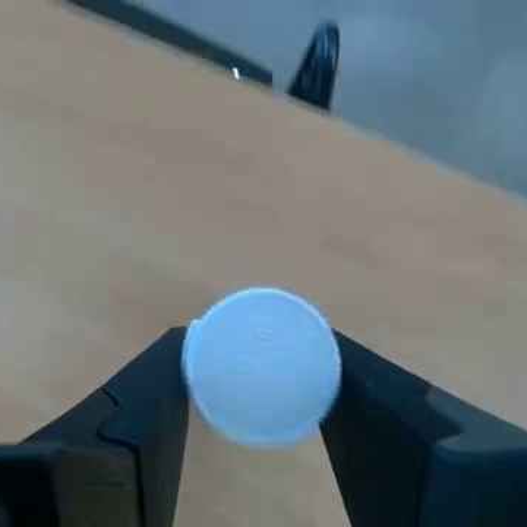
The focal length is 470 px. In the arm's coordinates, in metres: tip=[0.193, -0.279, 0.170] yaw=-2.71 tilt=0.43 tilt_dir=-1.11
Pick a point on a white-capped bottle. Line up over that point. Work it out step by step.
White-capped bottle: pixel (261, 366)
Going straight down, the gripper lands at: (256, 344)
Error right in the picture ≈ 0.000 m
Error up in the picture ≈ -0.001 m
Picture right, in the arm's axes = (cos(yaw), sin(yaw)) = (cos(-2.71), sin(-2.71)) = (-0.908, -0.418)
Picture up, in the arm's axes = (-sin(yaw), cos(yaw)) = (0.418, -0.908)
Move = error right · picture right + error up · picture up = 0.000 · (-0.908, -0.418) + (-0.001) · (0.418, -0.908) = (0.000, 0.001) m
Target = tip + move = (0.193, -0.279) + (0.000, 0.001) = (0.193, -0.278) m
Length of the move = √(0.000² + 0.001²) = 0.001 m
Lined up before the move (within 0.02 m)? 0.001 < 0.02, so yes
